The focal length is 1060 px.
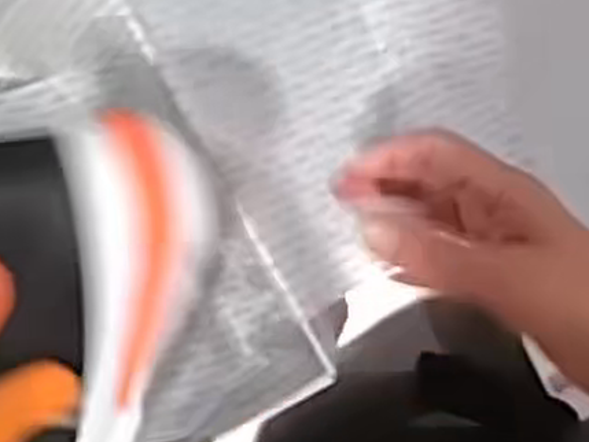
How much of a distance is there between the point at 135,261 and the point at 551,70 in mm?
392

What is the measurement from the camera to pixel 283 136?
605 mm

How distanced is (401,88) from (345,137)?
4.4cm

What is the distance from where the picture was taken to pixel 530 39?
2.292 ft

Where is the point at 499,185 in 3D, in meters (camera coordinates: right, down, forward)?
(0.082, -0.015, 0.436)

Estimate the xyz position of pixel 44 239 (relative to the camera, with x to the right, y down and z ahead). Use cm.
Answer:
(-9.5, 0.7, 39.6)

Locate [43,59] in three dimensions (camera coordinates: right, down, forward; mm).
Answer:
(-156, -100, 641)

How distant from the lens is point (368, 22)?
1.997 ft

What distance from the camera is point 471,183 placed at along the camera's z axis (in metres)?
0.443

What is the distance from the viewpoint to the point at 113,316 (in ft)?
1.365

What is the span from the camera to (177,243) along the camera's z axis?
1.345ft

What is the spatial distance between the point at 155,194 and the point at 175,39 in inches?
7.95

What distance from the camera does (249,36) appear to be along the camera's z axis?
0.596 m

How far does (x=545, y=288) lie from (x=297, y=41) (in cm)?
25.3

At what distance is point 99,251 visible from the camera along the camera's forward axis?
0.396 metres

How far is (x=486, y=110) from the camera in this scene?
648 mm
